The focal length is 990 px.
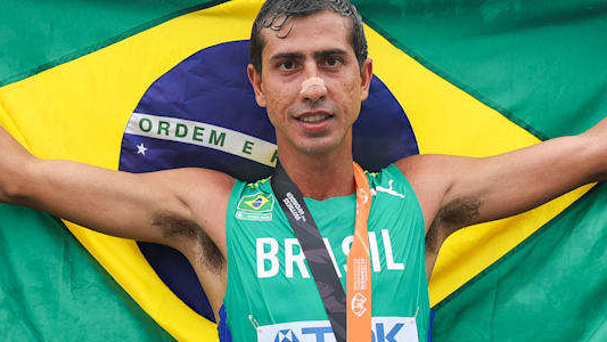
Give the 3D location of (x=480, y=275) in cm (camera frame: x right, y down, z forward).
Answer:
(74, 43, 414)

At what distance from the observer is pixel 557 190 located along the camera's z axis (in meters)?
3.80

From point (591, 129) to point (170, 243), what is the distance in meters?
1.71

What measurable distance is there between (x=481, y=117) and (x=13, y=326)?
206 centimetres

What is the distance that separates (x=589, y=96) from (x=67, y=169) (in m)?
2.19

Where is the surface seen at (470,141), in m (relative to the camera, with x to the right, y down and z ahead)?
(0.71, -0.12, 4.20)

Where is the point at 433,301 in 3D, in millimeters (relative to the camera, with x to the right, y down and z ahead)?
(540, 543, 4131)

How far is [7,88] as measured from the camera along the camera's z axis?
3791 millimetres

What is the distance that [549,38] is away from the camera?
4206 millimetres

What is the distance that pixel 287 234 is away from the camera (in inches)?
134

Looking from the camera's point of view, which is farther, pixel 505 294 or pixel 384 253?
pixel 505 294

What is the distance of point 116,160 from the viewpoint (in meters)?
3.90

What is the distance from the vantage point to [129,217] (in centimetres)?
351

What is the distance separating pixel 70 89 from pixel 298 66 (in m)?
1.02

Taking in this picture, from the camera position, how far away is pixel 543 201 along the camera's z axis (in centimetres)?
380

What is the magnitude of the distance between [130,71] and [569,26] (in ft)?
6.09

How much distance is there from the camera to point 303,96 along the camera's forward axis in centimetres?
332

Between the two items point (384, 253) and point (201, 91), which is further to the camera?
point (201, 91)

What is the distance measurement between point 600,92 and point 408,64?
2.74 feet

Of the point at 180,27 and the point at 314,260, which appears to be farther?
the point at 180,27

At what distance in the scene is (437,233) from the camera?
3.71 metres
